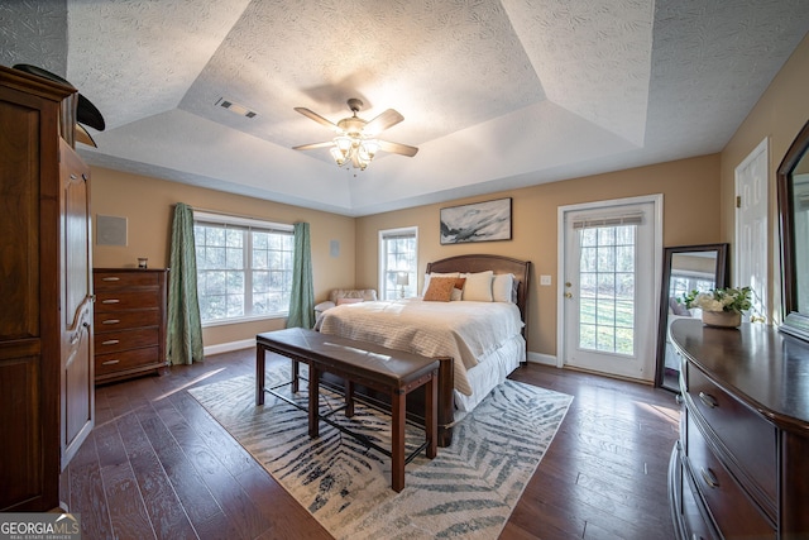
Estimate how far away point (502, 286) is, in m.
3.79
